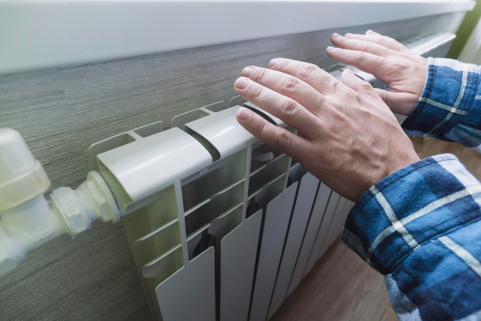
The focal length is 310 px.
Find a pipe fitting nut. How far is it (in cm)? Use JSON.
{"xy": [70, 210], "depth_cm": 23.8}
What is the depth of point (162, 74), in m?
0.329
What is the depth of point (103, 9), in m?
0.239
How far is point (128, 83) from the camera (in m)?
0.307
